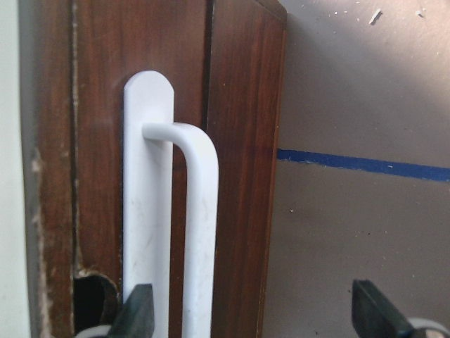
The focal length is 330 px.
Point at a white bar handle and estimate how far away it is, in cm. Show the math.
Position in the image: (149, 91)
Edges: (124, 204), (216, 204)
Span in the image = 216 - 124 = 92 px
Physical span ≈ 3.9 cm
Distance = focal length · physical span / span in the image = 330 · 3.9 / 92 = 14.0 cm
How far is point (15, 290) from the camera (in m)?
0.110
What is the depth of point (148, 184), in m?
0.142
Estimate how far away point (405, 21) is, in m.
0.227
